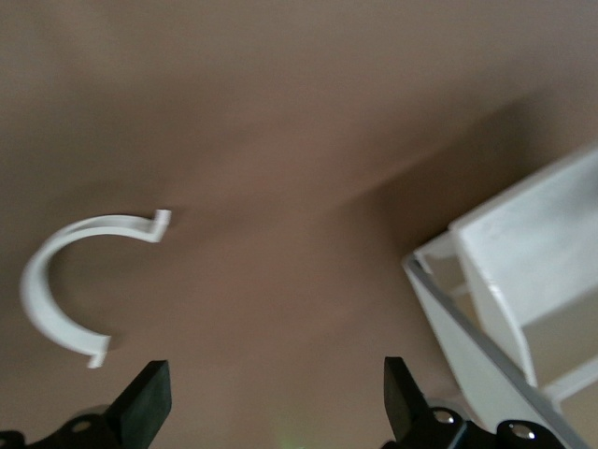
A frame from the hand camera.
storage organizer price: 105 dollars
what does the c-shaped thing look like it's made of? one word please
plastic
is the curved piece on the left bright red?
no, it's white
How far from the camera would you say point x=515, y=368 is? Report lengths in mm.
The camera is 308 millimetres from point x=515, y=368.
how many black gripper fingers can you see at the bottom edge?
there are two black gripper fingers.
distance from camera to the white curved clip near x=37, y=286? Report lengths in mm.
I'd say 357 millimetres.
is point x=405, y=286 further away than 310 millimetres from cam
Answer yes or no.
yes
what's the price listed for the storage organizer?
the storage organizer is listed at 105 dollars.
